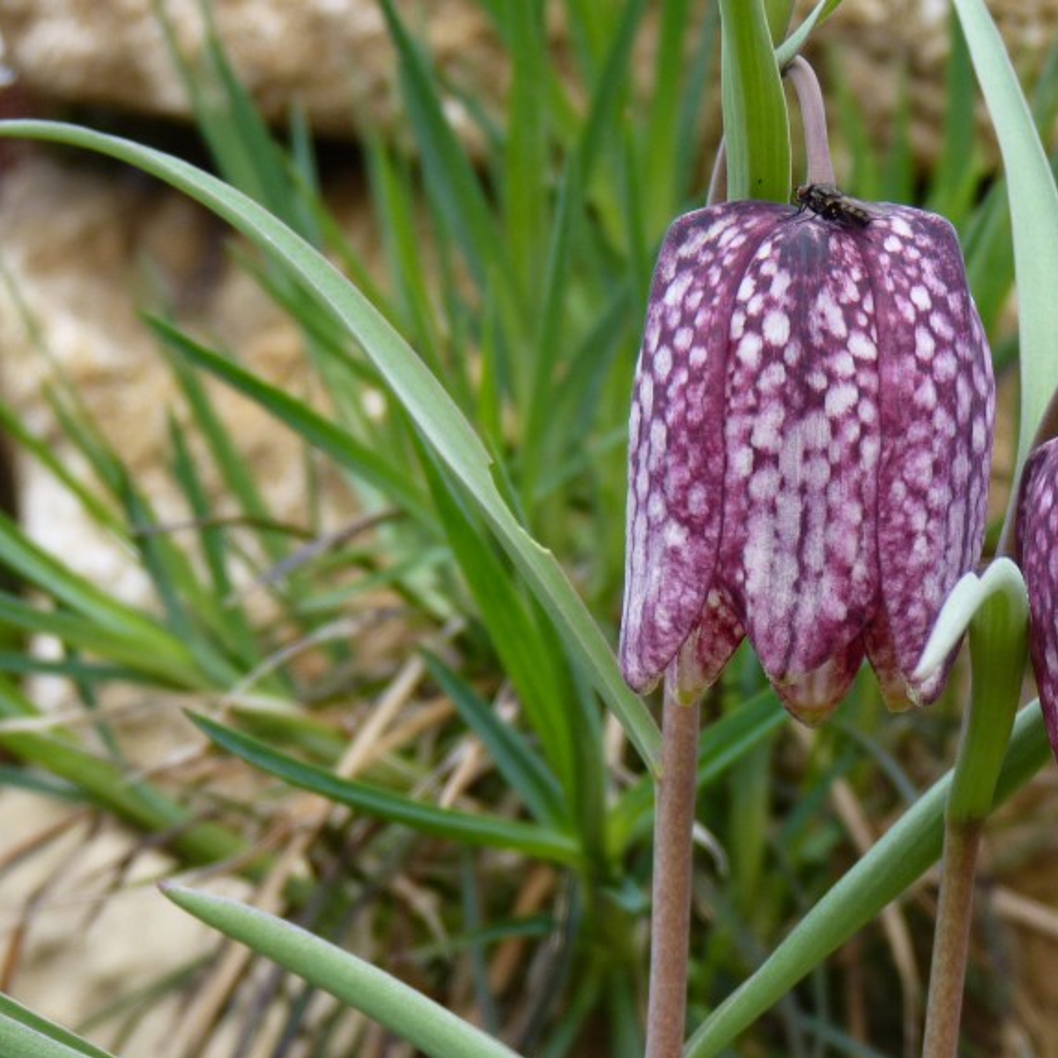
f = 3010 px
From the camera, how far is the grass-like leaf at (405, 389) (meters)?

0.228 meters

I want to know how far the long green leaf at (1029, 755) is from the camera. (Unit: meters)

0.225 meters

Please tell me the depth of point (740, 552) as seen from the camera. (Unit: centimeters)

20.5 centimeters

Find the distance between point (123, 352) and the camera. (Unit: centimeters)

44.6 centimeters

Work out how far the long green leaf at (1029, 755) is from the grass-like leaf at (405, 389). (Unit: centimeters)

5.5 centimeters

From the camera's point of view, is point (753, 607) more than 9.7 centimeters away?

yes

